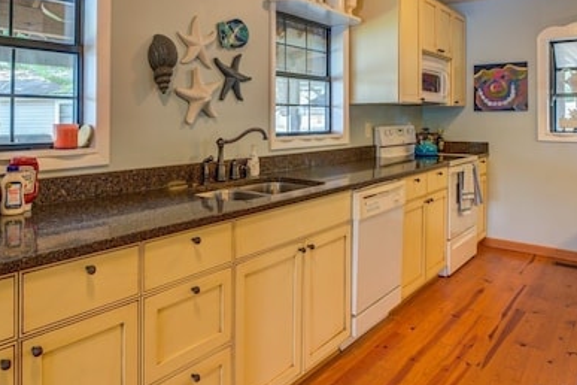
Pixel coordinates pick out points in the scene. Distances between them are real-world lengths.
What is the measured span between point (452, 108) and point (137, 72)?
366 centimetres

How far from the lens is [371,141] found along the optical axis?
4368 millimetres

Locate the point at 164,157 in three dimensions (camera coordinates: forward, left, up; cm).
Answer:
(249, 60, 17)

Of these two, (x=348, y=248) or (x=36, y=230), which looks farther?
(x=348, y=248)

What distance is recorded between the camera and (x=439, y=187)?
3.91 meters

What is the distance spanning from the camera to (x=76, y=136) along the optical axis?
210cm

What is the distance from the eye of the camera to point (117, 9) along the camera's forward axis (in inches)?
87.5

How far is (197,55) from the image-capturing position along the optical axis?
2.62m

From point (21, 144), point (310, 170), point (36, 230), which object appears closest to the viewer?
point (36, 230)

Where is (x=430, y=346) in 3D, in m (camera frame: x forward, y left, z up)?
(2.87, -0.76, -0.84)

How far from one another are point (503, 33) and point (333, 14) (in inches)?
85.1

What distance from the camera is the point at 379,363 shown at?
2659 millimetres

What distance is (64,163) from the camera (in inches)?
79.9

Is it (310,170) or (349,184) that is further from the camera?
(310,170)

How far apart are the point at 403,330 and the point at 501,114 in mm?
2743

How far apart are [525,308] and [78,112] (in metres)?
2.99

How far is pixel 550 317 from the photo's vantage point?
11.1 ft

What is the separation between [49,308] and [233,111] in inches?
71.5

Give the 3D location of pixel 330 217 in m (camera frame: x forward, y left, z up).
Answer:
(2.52, -0.19, -0.12)

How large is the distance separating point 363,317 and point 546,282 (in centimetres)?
197

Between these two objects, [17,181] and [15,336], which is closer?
[15,336]

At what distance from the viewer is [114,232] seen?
1485 millimetres

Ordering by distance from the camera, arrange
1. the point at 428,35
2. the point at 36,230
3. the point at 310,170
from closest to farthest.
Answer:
the point at 36,230 → the point at 310,170 → the point at 428,35
